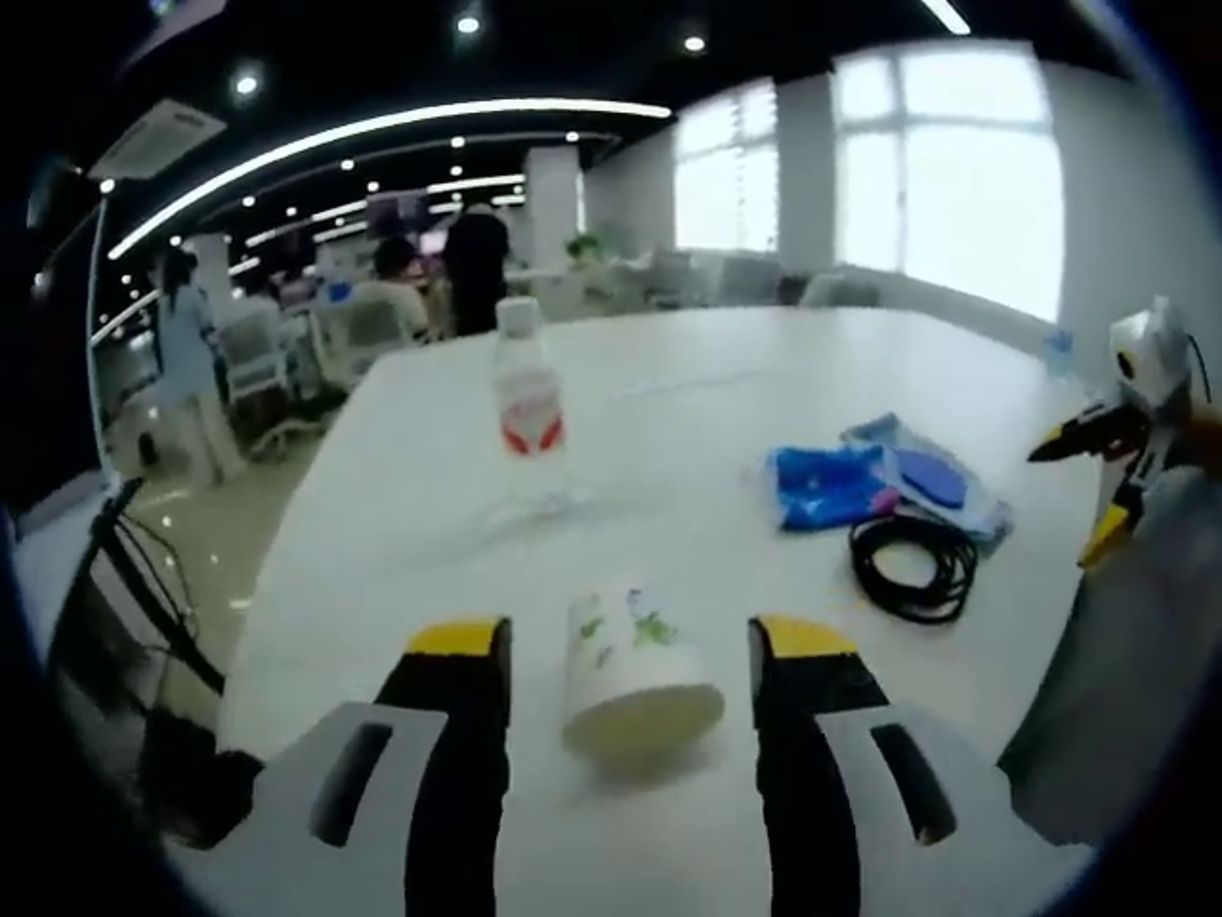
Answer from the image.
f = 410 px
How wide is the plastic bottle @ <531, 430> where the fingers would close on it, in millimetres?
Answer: About 44 millimetres.
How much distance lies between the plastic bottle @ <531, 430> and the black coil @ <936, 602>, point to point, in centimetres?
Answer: 32.2 centimetres or so.
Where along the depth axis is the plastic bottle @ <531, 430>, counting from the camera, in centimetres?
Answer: 28.9 centimetres or so.
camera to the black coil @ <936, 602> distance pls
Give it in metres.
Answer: Roughly 0.209 metres from the viewpoint.
